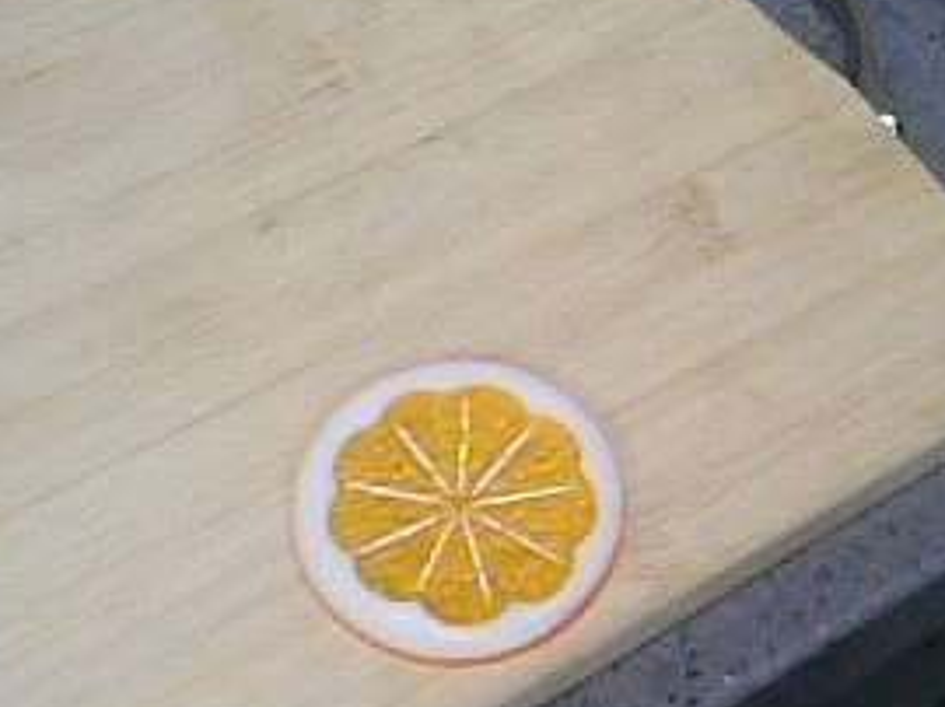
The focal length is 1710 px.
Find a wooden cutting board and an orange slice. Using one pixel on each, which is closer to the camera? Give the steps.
Wooden cutting board: at (285, 78), depth: about 36.6 cm
Orange slice: at (456, 526), depth: about 30.2 cm
Comparison: 30.2 < 36.6
Closer to the camera: orange slice
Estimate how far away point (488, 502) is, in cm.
30.5
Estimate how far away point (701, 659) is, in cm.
30.3
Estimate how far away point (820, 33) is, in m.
0.39
